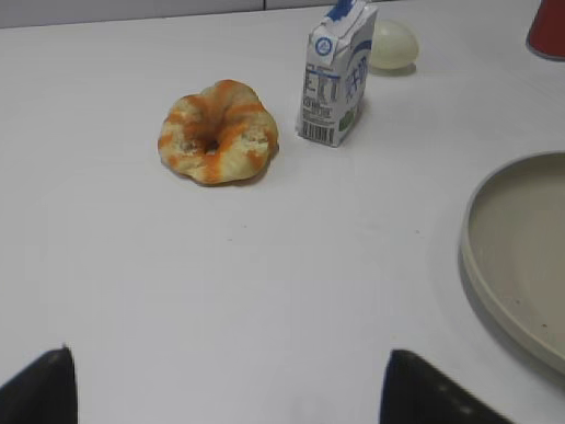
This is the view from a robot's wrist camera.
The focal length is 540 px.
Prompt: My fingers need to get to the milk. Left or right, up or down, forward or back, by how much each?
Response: right 9.4 centimeters, up 6.8 centimeters and forward 35.7 centimeters

